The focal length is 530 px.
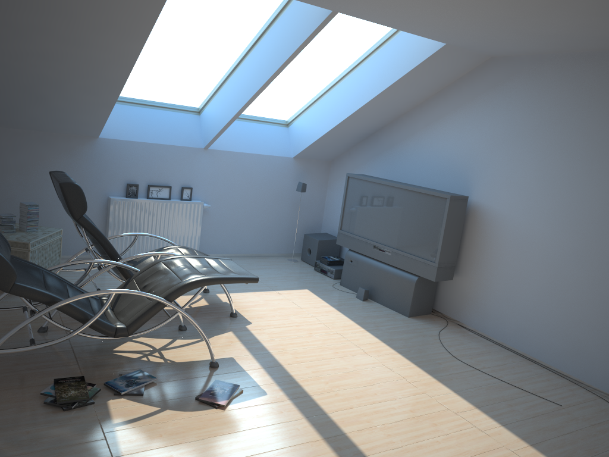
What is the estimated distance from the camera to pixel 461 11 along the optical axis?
13.1 ft

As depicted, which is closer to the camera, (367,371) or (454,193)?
(367,371)

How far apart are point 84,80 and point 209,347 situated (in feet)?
9.55

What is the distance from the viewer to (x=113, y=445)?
3.01 metres

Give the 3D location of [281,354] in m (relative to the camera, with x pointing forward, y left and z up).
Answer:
(4.54, 0.20, -1.08)

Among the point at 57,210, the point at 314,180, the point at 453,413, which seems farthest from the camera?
the point at 314,180

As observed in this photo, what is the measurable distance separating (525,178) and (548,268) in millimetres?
916

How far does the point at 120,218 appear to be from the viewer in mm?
6542

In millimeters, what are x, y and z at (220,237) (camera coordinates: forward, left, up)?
(7449, 1180, -122)

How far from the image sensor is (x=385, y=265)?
631 cm

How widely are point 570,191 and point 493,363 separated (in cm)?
175

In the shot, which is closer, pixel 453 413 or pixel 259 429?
pixel 259 429

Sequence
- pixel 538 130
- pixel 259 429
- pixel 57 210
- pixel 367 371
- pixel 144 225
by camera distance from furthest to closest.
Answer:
1. pixel 144 225
2. pixel 57 210
3. pixel 538 130
4. pixel 367 371
5. pixel 259 429

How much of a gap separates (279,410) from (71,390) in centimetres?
137

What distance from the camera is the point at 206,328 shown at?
4.89 m

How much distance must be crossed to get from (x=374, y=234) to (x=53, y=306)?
3959 millimetres

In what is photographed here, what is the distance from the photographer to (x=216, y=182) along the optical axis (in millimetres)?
7228

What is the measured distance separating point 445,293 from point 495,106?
2.15 metres

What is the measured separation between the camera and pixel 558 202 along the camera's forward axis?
4960mm

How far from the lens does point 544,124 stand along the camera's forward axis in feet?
16.7

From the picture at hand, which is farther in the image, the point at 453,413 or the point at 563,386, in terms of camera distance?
the point at 563,386

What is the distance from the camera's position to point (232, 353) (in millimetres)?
4432

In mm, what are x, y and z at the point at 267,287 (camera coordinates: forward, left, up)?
(6371, 442, -715)
